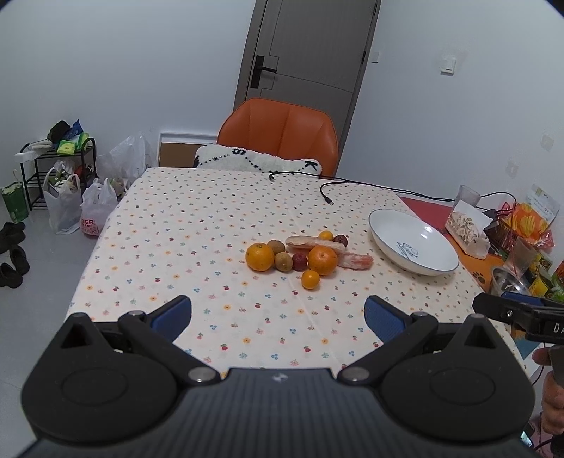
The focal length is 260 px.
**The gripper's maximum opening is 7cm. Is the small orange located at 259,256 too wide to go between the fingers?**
Nope.

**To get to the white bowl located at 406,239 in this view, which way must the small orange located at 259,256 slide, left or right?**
Right.

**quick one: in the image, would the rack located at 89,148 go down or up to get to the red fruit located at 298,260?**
Down.

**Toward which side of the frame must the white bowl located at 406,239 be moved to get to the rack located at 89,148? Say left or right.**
Left.

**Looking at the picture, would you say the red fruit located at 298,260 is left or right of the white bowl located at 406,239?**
Left.

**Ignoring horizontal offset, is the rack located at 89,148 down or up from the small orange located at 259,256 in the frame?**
Up.

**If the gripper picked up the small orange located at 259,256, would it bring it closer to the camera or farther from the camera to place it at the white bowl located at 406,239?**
Farther.

